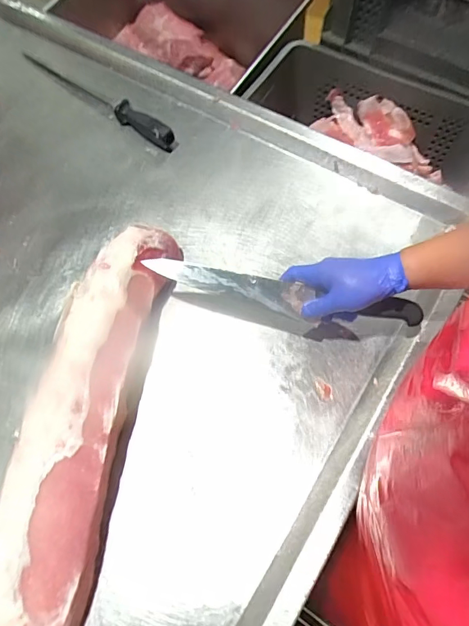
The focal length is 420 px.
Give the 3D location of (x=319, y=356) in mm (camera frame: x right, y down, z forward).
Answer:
(117, 60, 588)

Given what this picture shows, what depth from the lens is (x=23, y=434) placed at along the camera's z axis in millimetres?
494

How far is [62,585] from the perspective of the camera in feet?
1.52

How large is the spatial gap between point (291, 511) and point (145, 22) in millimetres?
1444

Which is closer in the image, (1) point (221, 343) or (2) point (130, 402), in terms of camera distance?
(2) point (130, 402)

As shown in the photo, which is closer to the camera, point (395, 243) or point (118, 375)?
point (118, 375)

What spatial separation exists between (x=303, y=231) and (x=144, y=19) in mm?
1096

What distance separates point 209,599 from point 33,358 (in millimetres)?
387

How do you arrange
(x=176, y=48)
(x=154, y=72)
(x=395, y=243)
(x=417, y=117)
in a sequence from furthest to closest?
(x=176, y=48) → (x=417, y=117) → (x=154, y=72) → (x=395, y=243)

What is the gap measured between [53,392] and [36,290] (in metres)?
0.22

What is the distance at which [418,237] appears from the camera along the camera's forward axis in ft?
2.16

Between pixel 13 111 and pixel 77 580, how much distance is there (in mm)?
780

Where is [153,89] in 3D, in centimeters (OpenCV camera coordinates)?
(-14.8, -41.0, 78.0)

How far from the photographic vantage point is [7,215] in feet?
2.34

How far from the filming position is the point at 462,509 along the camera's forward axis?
0.857 feet

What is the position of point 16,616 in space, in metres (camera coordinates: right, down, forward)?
(-0.231, 0.320, 0.448)

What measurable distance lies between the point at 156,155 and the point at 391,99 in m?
0.58

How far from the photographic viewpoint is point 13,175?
0.74 metres

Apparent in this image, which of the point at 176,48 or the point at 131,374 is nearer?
the point at 131,374

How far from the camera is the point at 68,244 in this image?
67.6 centimetres

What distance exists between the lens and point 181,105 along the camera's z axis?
2.530ft

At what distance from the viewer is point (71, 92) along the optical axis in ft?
2.59

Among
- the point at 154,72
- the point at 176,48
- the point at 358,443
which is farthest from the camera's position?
the point at 176,48
